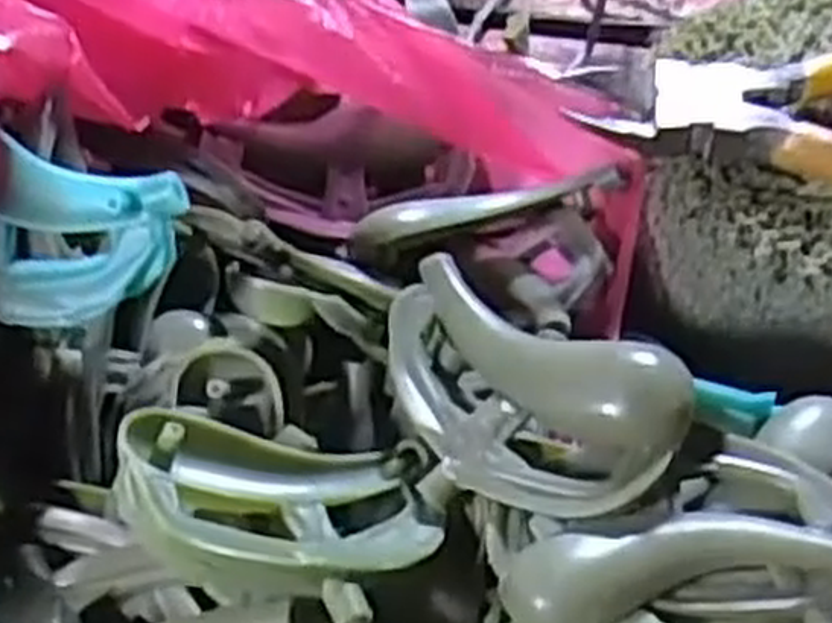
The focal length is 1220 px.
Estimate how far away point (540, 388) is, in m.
0.229
